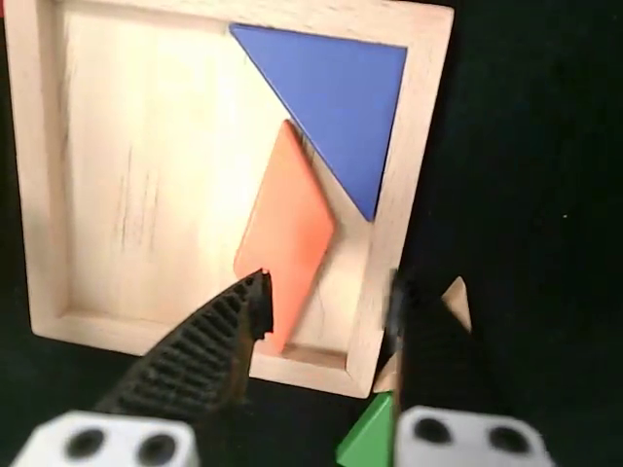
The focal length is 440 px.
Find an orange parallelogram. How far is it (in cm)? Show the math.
Pixel: (288, 233)
Edge pixels: (247, 227), (325, 254)
Span in pixels = sqrt((325 - 247)^2 + (254 - 227)^2) = 83 px
Real span: about 2.9 cm
Distance = focal length * real span / span in pixels = 440 * 2.9 / 83 = 15.4 cm
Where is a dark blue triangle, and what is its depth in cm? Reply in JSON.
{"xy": [336, 88], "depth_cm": 13.5}
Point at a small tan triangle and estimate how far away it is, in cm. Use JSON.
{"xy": [456, 298], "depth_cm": 15.3}
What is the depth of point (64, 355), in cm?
18.3
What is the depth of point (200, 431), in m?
0.077
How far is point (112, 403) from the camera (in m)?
0.084
